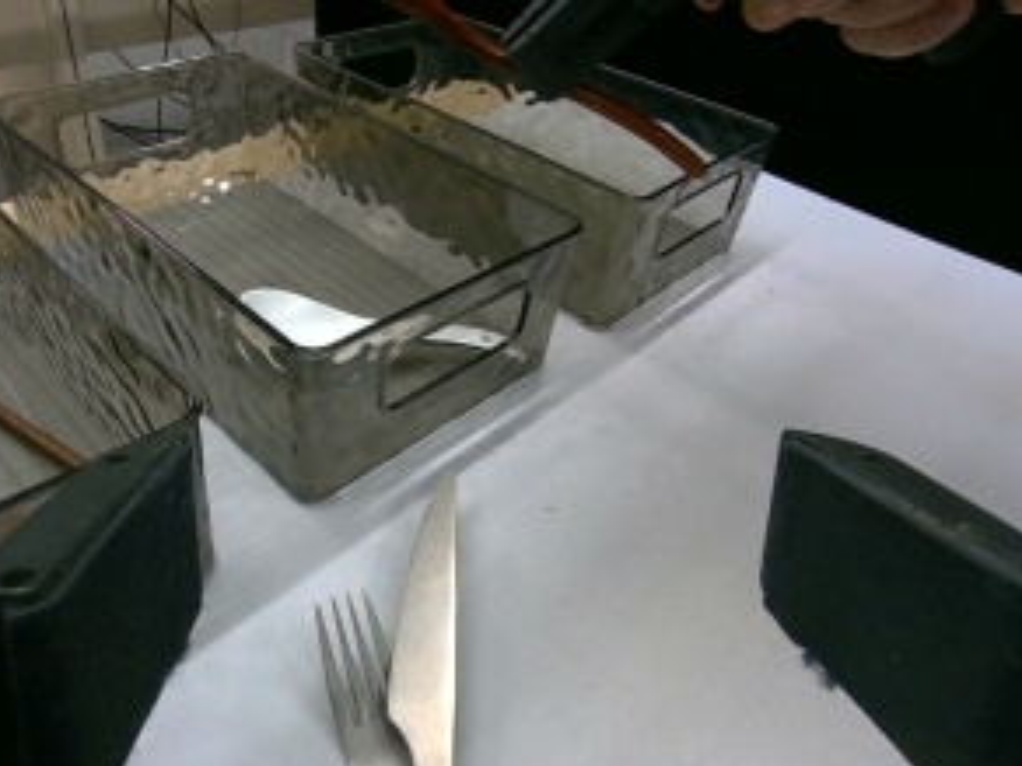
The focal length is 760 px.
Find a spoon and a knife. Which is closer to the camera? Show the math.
Spoon: at (313, 323), depth ≈ 35.4 cm
Knife: at (421, 687), depth ≈ 23.1 cm
Compare the depths: 23.1 < 35.4
Answer: knife
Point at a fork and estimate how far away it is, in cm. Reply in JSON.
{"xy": [376, 746], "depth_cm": 22.7}
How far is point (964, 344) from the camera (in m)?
0.426
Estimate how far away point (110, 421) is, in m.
0.299
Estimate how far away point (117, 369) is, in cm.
26.5
